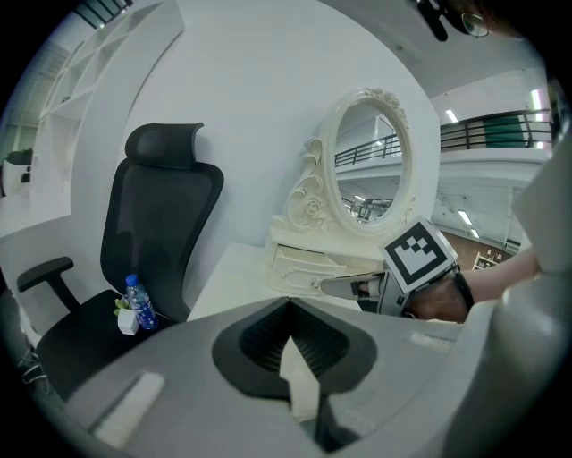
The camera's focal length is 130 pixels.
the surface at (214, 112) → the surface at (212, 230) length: 48 cm
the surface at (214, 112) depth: 39 cm
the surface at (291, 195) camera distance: 43 cm
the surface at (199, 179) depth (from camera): 36 cm
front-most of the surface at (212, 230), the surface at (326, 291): the surface at (326, 291)
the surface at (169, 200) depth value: 33 cm
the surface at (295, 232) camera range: 46 cm
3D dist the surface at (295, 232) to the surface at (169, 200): 42 cm
